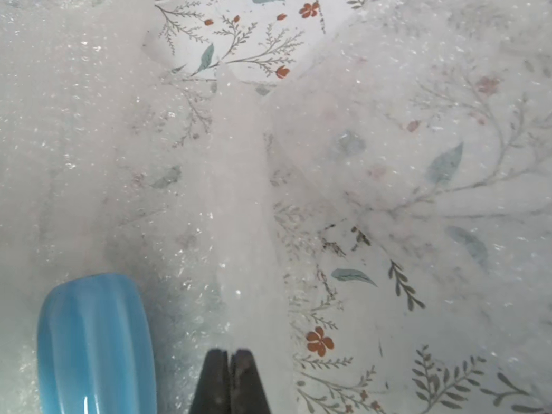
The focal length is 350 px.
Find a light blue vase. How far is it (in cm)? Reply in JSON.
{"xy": [95, 354], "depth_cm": 17.3}
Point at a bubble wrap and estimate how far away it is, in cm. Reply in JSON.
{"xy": [514, 119], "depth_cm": 21.4}
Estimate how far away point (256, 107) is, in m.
0.277
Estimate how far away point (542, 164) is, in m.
0.200
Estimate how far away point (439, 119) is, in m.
0.228
